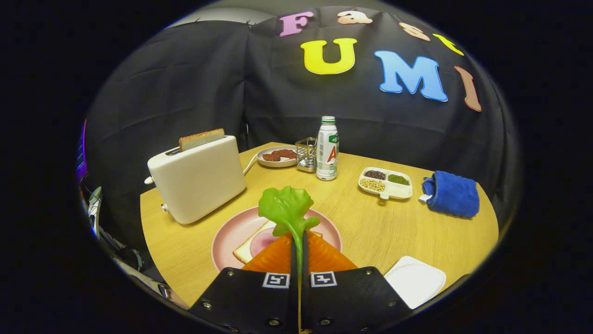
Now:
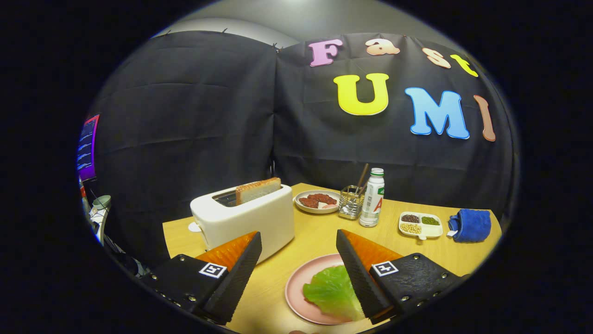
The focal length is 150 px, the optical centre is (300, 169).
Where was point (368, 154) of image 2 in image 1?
[335, 110]
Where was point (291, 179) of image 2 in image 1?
[263, 139]
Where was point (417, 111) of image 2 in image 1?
[387, 71]
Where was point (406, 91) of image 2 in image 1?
[376, 53]
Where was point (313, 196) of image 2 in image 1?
[277, 152]
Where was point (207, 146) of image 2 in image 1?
[181, 118]
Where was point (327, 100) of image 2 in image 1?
[294, 63]
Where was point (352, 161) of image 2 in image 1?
[318, 119]
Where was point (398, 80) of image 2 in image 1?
[368, 45]
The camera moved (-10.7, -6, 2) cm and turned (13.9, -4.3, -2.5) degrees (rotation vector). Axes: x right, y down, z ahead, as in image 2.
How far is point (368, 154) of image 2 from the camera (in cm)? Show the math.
Match in image 1: (335, 110)
Lens distortion: too large to triangulate
Depth by eye ≈ 66.1 cm
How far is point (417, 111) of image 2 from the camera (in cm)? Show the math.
Match in image 1: (387, 71)
Lens distortion: too large to triangulate
Depth by eye ≈ 46.9 cm
